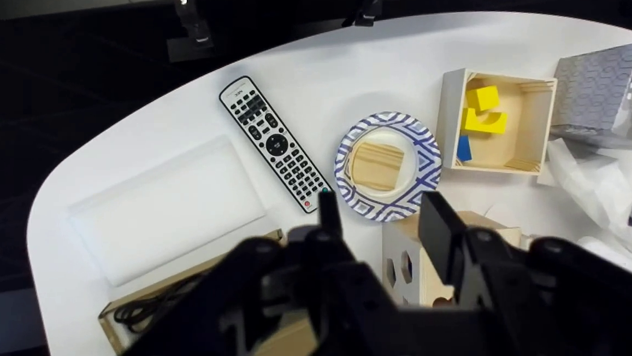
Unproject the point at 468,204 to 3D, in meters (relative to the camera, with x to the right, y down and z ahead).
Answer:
(0.232, 0.040, 0.616)

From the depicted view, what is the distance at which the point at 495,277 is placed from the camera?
0.099 m

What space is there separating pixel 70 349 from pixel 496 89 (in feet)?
2.290

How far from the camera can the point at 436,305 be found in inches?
18.64

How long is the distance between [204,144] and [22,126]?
0.950 metres

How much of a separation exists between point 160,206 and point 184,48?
29.82 inches

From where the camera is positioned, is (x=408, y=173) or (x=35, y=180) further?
(x=35, y=180)

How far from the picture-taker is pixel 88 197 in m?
0.533

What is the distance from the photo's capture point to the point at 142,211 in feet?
1.788

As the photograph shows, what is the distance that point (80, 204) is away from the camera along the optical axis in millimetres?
533

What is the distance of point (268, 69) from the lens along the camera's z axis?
0.545 meters

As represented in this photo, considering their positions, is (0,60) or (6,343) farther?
(0,60)

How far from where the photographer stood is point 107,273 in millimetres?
550

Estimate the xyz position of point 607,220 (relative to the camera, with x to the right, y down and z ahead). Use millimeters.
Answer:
(401, 59, 565)

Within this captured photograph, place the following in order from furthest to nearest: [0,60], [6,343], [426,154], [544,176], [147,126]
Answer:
[0,60] → [6,343] → [544,176] → [426,154] → [147,126]

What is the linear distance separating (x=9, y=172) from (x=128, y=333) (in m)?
0.955

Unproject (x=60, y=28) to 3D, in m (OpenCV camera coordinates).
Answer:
(-0.742, -0.434, 1.141)

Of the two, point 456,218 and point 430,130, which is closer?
point 456,218

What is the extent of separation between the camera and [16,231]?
1.213 m

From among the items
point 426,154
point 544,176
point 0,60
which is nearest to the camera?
point 426,154

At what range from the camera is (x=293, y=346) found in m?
0.545

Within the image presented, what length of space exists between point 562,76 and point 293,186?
16.48 inches

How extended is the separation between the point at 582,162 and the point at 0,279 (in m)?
1.558
